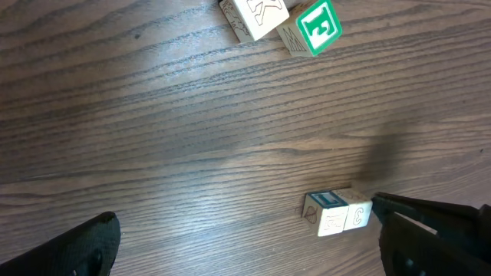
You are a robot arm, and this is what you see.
Which direction and how far sideways to align the fingertips with the pale block at <358, 202>? A rough figure will do.
right 11 centimeters
How deep is the pale wooden letter cube at <324, 214> relative to the fingertips, in the gripper's pointing direction? A rough figure will do.
10 centimeters
Say the depth of the pale block at <358, 202>. A rough figure will do.
24 centimeters
How far sideways must you move the gripper to be aligned with the pale wooden letter cube at <324, 214>? A rough figure will do.
right 7 centimeters
